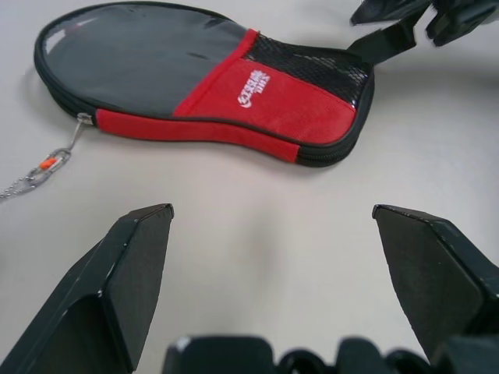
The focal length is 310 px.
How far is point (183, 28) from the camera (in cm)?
29.8
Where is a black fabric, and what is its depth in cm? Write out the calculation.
Pixel: (335, 70)
Edges: (258, 37), (365, 86)
Apparent span = √((365 − 258)² + (86 − 37)²) = 118 px
True span ≈ 10.7 cm
Depth = focal length × true span / apparent span = 310 × 10.7 / 118 = 28.1 cm
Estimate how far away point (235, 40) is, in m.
0.29
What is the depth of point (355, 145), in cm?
24.3
